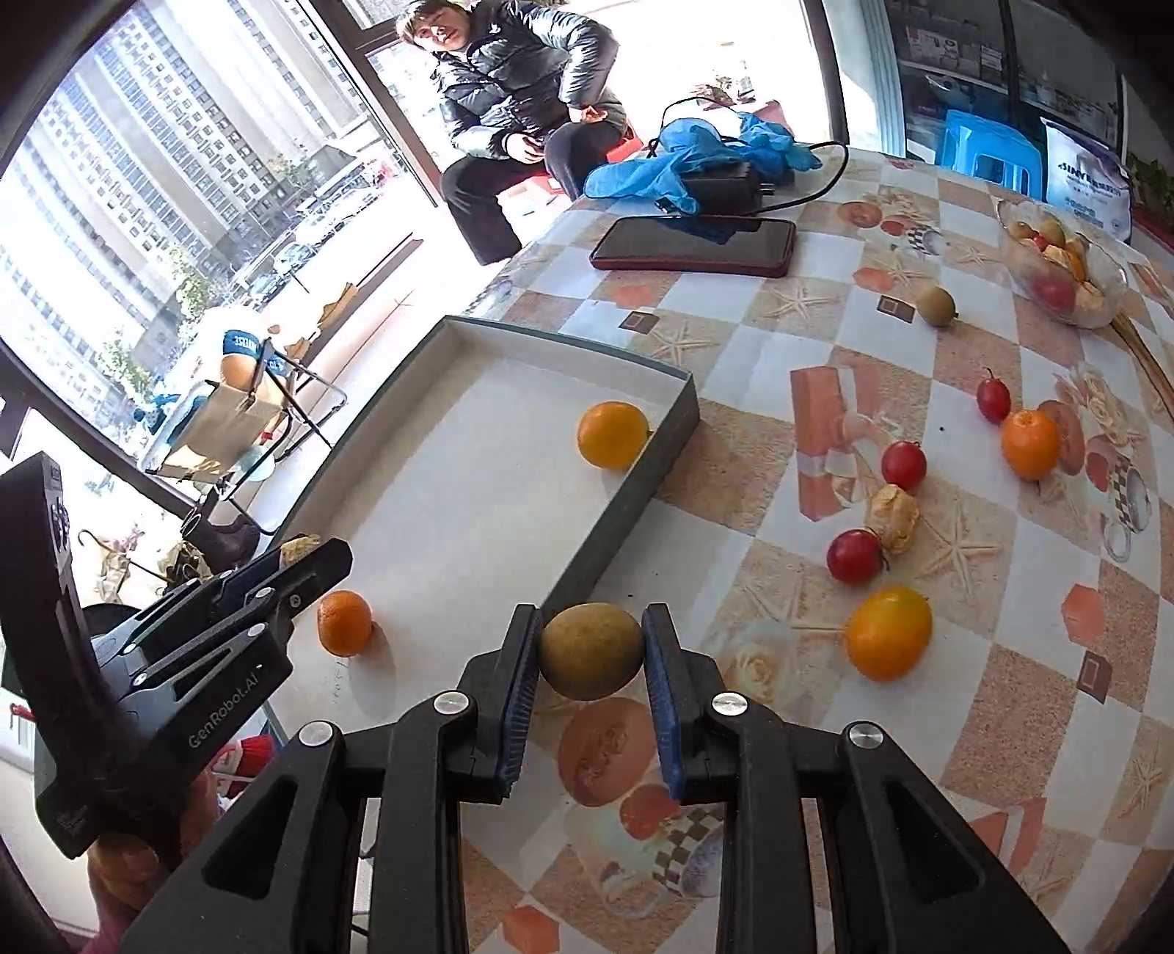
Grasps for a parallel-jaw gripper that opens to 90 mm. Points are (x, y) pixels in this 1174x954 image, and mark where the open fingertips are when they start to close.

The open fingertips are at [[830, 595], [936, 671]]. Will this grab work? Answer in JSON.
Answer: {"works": true}

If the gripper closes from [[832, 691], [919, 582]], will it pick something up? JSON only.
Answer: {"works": true}

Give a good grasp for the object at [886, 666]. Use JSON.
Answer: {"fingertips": [[850, 583], [912, 696]]}

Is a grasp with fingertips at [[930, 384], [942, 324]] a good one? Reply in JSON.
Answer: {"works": false, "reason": "finger_hits_object"}

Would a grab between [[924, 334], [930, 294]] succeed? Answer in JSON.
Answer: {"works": true}

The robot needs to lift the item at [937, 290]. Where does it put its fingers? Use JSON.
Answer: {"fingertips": [[898, 303], [969, 327]]}

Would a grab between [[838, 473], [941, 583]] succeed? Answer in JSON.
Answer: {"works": true}

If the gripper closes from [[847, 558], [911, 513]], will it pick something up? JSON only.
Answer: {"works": false, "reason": "finger_hits_object"}

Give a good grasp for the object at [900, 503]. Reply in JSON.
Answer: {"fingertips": [[828, 518], [921, 553]]}

